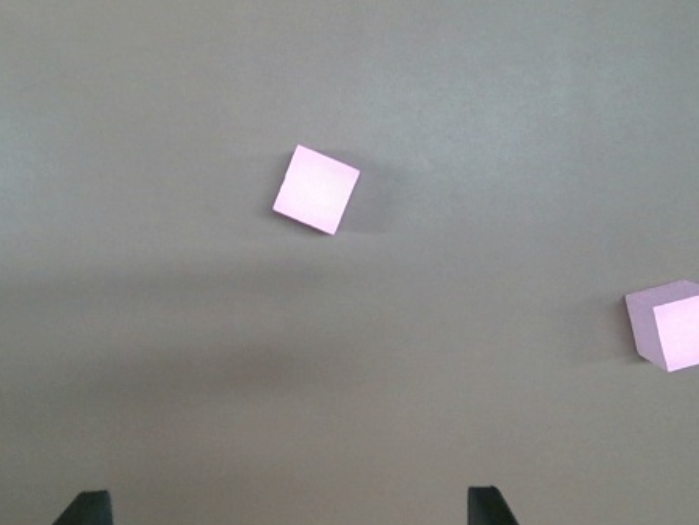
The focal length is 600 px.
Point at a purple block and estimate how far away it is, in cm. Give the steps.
Position in the image: (679, 321)
Endpoints: (669, 284), (688, 366)
Span in pixels = √((688 − 669)² + (366 − 284)²) = 84 px
Real span ≈ 7.9 cm
Depth = focal length × real span / span in pixels = 600 × 7.9 / 84 = 56.4 cm
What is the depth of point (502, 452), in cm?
61.6
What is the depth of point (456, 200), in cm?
58.2
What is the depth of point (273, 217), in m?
0.592
